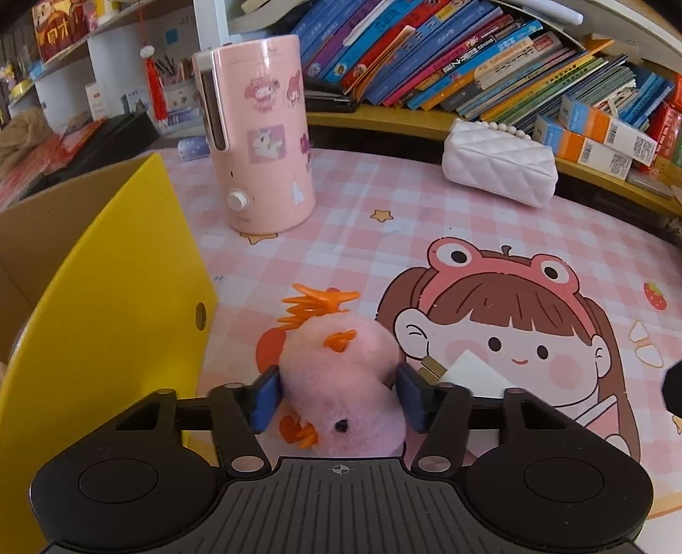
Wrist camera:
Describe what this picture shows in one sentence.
A black gripper holds a fluffy pink toy with orange feet over a desk with a pink checked cartoon covering, with a yellow box to the left and a row of books behind.
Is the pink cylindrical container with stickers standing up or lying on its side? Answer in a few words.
Standing upright
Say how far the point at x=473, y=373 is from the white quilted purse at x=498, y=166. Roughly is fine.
9 in
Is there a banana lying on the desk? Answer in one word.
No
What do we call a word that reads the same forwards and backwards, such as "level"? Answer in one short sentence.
It is called a palindrome.
